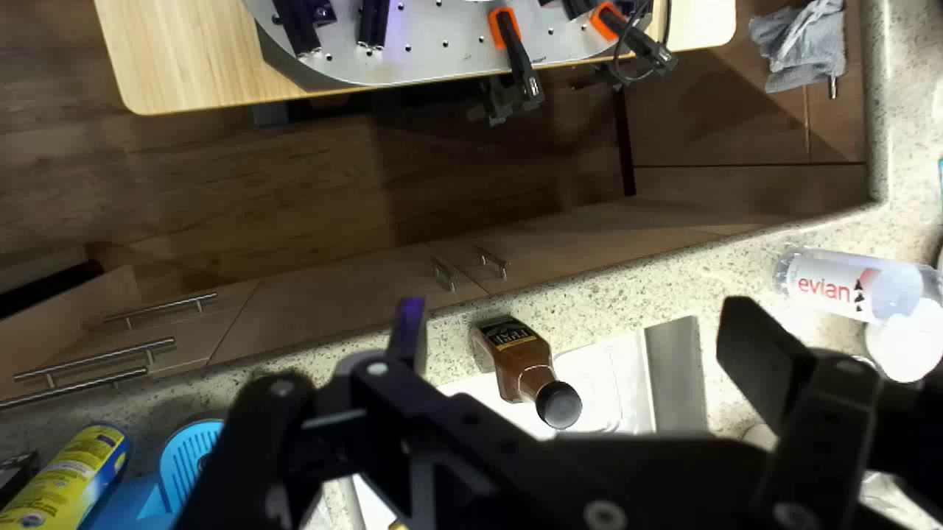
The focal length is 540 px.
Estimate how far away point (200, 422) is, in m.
0.593
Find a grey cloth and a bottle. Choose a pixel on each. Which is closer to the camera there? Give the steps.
Grey cloth: pixel (797, 35), depth ≈ 84.2 cm
Bottle: pixel (519, 350), depth ≈ 56.7 cm
Compare the depths: 56.7 < 84.2
Closer: bottle
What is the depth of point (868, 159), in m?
0.843
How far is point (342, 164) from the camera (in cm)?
145.1
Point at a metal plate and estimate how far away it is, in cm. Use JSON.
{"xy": [443, 32], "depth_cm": 56.0}
